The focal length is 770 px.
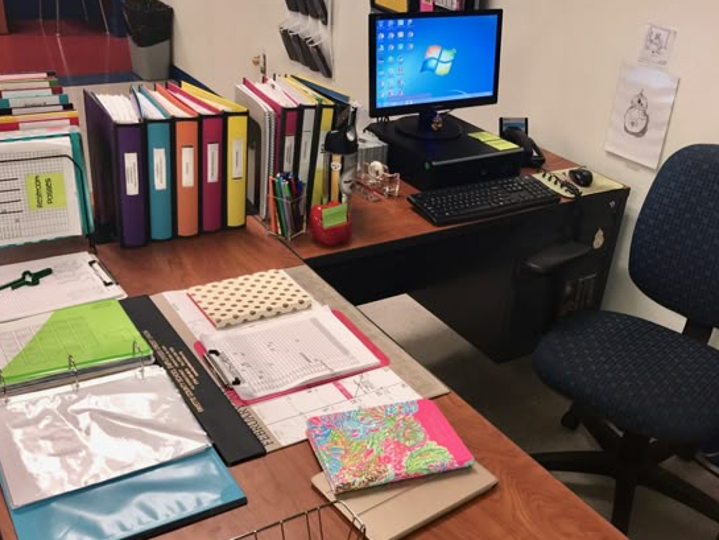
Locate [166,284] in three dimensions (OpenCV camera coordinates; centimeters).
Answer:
(-43, 3, 174)

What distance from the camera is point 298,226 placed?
2.00m

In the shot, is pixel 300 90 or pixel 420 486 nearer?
pixel 420 486

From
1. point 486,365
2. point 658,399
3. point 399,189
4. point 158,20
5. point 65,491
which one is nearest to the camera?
point 65,491

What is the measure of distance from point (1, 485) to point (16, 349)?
32cm

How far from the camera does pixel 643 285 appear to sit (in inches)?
89.4

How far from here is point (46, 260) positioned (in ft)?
5.75

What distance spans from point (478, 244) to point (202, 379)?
1289 millimetres

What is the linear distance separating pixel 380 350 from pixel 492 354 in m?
1.26

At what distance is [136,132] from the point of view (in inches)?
69.8

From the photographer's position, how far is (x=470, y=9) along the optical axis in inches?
104

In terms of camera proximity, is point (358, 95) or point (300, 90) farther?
point (358, 95)

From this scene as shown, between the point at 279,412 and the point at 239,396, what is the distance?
0.08 m

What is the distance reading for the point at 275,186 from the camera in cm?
196

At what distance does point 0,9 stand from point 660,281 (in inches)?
249

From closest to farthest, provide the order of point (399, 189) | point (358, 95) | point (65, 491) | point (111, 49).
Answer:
point (65, 491)
point (399, 189)
point (358, 95)
point (111, 49)

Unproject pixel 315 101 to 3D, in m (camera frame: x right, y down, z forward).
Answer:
(-0.11, -0.43, 2.00)

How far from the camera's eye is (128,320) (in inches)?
60.5

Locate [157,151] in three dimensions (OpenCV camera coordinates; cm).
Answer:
(-47, -27, 182)

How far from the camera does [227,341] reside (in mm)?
1522

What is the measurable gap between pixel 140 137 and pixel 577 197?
1.30 m

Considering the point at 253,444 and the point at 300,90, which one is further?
the point at 300,90

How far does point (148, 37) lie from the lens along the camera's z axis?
5560 mm
